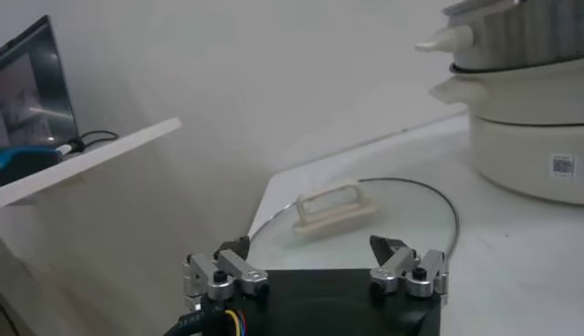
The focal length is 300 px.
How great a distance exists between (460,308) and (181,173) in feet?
2.242

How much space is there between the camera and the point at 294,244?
42.2cm

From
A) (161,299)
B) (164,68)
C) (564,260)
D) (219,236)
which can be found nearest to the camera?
(564,260)

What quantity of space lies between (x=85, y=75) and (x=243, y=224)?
0.522 meters

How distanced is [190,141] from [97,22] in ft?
1.053

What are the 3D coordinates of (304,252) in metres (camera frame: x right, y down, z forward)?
(0.016, 0.104, 0.396)

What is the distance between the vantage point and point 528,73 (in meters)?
0.265

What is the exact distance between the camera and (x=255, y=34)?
0.635 metres

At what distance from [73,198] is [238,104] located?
0.554 m

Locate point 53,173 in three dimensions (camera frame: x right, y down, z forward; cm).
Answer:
(-25.2, 0.0, 31.4)

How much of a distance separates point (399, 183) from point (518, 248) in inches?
8.11

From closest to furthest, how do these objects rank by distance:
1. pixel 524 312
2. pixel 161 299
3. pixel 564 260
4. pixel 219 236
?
pixel 524 312 < pixel 564 260 < pixel 219 236 < pixel 161 299

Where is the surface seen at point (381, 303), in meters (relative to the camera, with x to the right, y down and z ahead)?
(0.044, 0.064, 0.146)

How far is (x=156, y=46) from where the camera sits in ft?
2.175

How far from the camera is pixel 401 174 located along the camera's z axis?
498mm

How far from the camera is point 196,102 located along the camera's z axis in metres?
0.701

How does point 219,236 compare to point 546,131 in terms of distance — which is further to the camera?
point 219,236

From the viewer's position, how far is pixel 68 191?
0.823 meters

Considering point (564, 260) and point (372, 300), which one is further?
point (564, 260)

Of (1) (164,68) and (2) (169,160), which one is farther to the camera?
(2) (169,160)

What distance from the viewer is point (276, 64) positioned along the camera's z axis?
65.4 centimetres

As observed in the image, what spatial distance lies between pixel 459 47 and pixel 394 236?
0.724 ft

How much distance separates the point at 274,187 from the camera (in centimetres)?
65.9
